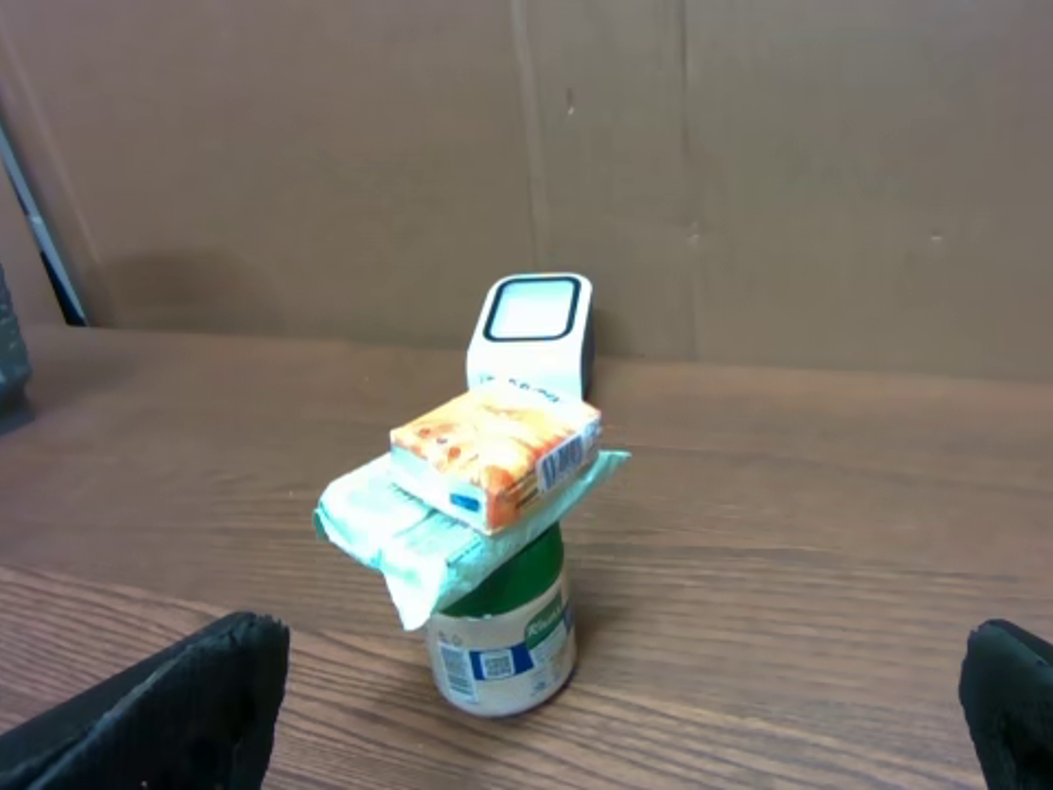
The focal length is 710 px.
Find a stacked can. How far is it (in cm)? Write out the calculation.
Position in the image: (505, 637)
Opposite edges: (444, 694), (568, 597)
Span in pixels = √((568 - 444)² + (694 - 597)²) = 157 px
Actual span ≈ 6.8 cm
Distance from the camera = focal length × actual span / span in pixels = 710 × 6.8 / 157 = 30.8 cm
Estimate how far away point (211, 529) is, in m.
0.461
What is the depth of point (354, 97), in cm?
66.4
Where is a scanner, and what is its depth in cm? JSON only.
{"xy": [534, 330], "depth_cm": 56.0}
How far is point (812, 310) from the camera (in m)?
0.602
